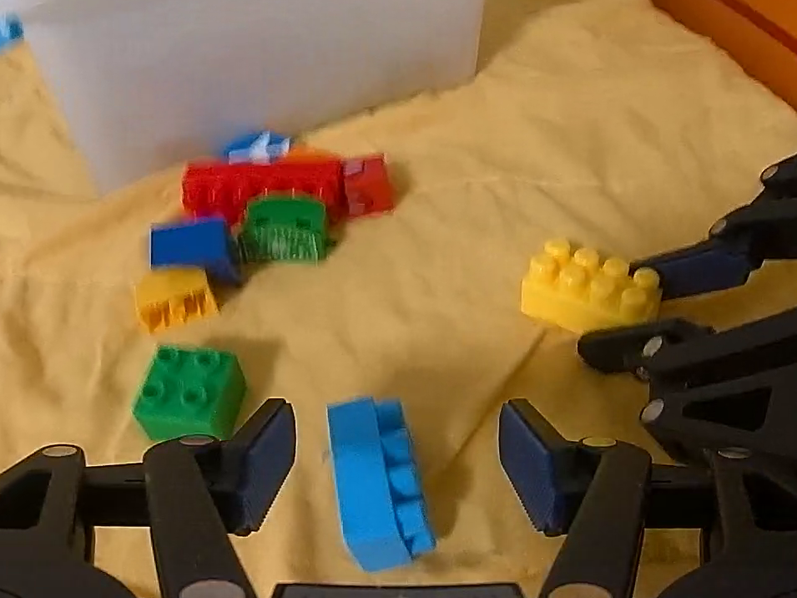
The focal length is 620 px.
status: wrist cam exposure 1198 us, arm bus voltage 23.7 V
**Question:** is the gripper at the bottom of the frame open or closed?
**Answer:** It's open, with its fingers spread apart.

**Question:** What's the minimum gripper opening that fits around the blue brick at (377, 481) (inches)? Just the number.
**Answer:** 0.9

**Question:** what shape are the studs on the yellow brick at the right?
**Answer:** round, short cylinders

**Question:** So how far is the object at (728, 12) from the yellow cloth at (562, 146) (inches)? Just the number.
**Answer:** 7.7

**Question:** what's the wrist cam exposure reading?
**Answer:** 1198 us

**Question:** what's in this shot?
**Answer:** Colourful toy building bricks lie on a wrinkled yellowish cloth by a white bin, with one gripper in the foreground and another at the right by a yellow brick.

